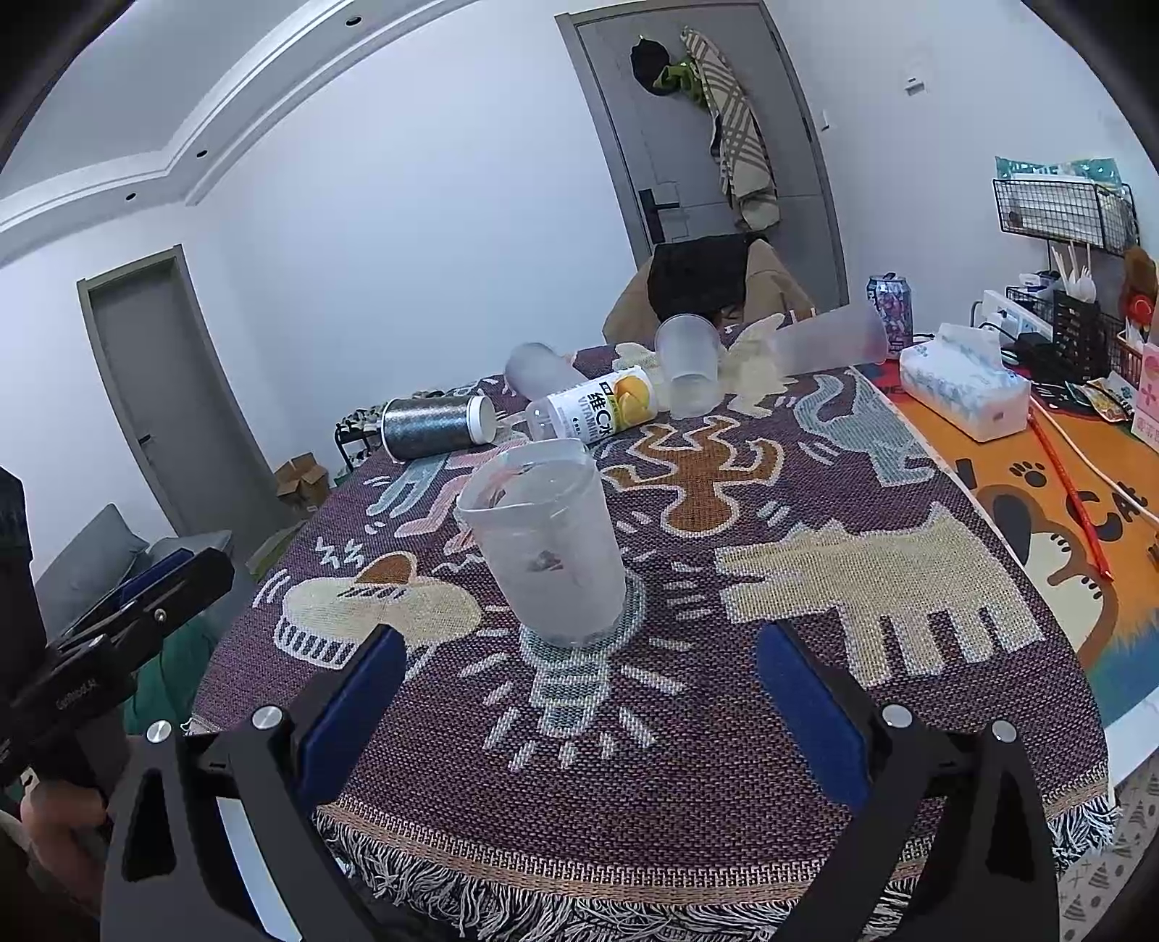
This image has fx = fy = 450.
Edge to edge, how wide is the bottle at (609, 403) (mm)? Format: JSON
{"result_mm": 60}
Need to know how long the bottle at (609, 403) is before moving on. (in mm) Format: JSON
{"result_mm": 136}
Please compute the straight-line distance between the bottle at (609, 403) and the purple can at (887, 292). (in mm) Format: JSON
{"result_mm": 402}
